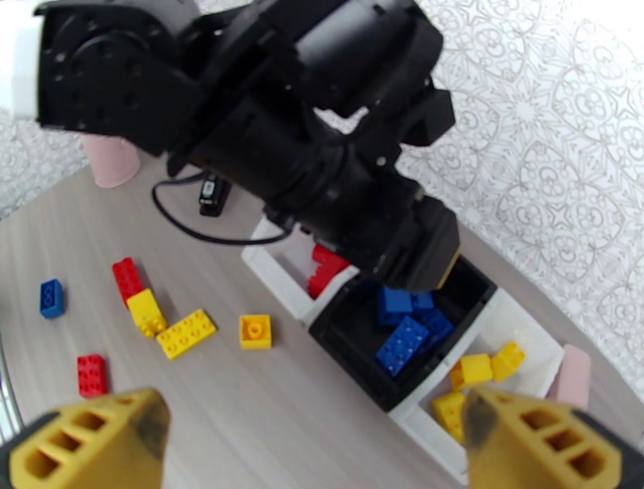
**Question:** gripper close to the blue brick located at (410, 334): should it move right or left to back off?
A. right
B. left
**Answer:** B

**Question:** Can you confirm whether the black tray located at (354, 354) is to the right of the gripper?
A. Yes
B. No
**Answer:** A

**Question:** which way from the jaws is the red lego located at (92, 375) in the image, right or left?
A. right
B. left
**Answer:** B

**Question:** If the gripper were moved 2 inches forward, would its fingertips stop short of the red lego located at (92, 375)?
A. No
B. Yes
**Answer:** B

